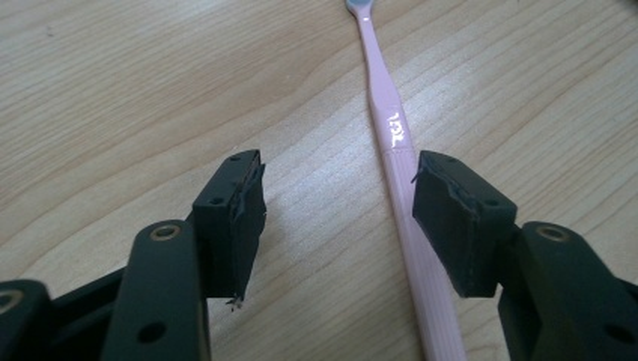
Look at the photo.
Find the depth of the spot at pixel (x=194, y=182). (in mm) Tell me briefly.
The depth is 130 mm.
Distance of the spot at pixel (x=179, y=134) from the lens, in mm? Tell me briefly.
Around 136 mm.
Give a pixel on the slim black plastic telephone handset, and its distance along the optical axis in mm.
I don't see a slim black plastic telephone handset.
Please report the distance between the lens and the toothbrush. (in mm) Tell me briefly.
It's about 134 mm away.
